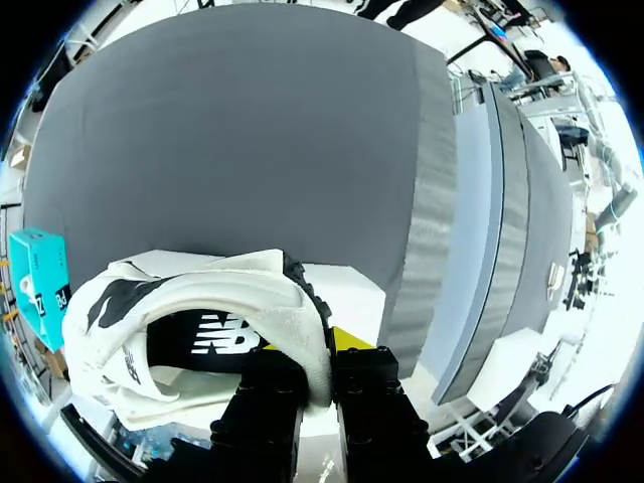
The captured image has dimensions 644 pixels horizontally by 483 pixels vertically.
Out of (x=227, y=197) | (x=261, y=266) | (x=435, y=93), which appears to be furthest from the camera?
(x=435, y=93)

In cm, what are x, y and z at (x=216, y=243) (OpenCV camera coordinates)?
(-17.8, -0.6, 33.6)

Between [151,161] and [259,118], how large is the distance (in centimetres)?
22.7

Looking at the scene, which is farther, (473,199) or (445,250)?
(473,199)

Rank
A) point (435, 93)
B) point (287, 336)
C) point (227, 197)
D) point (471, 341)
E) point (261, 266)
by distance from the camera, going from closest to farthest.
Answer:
point (287, 336) < point (261, 266) < point (227, 197) < point (435, 93) < point (471, 341)

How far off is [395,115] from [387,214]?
0.22 m

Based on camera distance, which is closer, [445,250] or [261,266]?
[261,266]

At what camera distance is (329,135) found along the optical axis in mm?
346

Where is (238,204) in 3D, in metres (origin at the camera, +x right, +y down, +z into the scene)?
(-0.137, -0.070, 0.335)

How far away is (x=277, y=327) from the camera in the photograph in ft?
0.27

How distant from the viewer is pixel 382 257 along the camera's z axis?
39.6 cm

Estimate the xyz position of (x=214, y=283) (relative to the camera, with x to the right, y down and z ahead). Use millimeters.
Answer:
(-50, 18, 92)

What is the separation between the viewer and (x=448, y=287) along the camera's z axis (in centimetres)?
56.8

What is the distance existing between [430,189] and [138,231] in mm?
602

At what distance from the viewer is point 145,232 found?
0.30m

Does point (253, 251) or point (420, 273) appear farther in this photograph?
point (420, 273)

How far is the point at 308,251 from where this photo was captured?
36.7 cm

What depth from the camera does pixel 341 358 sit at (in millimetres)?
81

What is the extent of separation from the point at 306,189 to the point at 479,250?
0.57 meters

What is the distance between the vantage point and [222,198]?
0.33m

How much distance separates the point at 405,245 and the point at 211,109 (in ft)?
1.51

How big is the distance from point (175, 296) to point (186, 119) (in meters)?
0.38

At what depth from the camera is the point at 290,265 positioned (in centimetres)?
15.2
